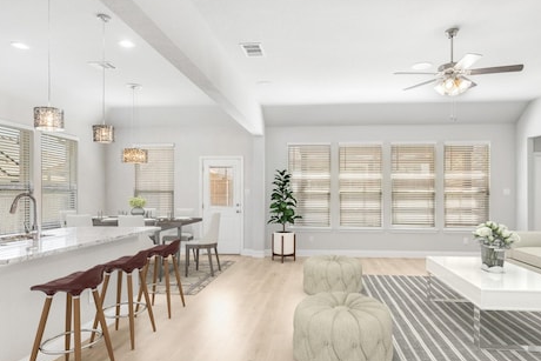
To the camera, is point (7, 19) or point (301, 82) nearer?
point (7, 19)

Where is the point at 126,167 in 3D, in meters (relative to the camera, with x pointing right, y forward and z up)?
(-2.98, 8.02, 0.26)

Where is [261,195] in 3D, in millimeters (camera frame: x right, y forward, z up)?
(-157, 7424, -310)

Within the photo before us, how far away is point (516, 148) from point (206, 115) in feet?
19.9

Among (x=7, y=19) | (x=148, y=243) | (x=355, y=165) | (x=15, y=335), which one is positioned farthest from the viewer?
(x=355, y=165)

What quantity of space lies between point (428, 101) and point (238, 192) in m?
4.04

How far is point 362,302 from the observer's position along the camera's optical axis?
9.32 ft

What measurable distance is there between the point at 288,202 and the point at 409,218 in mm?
2458

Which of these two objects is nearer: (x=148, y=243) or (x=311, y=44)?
(x=311, y=44)

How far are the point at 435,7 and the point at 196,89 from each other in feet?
12.9

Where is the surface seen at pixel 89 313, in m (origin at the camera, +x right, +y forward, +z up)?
(-1.65, 3.50, -1.23)

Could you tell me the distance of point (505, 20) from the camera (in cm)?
352

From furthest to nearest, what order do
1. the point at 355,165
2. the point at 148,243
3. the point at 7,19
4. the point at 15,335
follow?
the point at 355,165 → the point at 148,243 → the point at 7,19 → the point at 15,335

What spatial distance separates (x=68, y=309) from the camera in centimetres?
275

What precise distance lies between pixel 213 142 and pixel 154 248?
14.5ft

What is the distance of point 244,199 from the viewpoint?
7.71m

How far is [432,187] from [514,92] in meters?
2.19

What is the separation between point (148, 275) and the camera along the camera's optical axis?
5772mm

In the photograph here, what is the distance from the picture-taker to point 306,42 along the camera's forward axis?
13.7 ft

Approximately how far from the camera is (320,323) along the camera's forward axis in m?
2.50

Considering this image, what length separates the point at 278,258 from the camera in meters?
7.21

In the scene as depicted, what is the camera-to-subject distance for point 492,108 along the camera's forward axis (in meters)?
6.68

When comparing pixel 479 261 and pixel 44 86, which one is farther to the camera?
pixel 44 86
